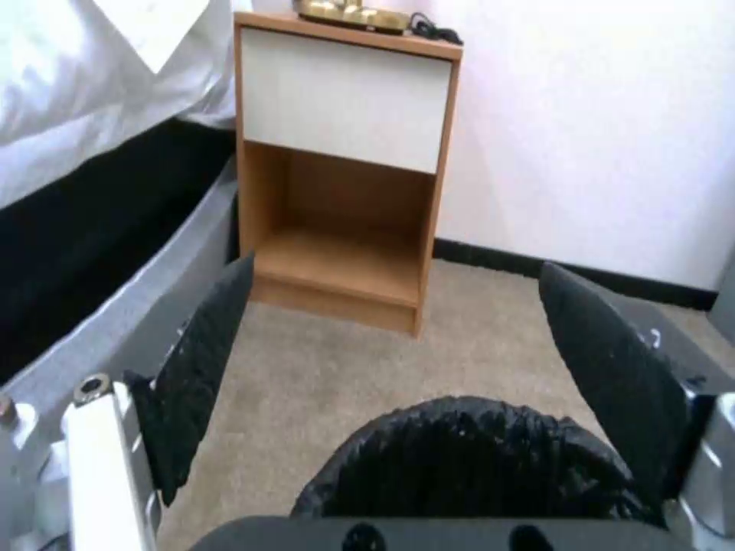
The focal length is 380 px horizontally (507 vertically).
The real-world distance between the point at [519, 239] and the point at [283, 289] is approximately 0.660 m.
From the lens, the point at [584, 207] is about 1.004 m away.
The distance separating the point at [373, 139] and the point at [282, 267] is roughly 0.300 m.
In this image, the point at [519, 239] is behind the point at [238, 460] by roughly 0.504 m.
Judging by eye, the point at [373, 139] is 0.673 m from the camera.
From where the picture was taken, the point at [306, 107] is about 0.665 m away.
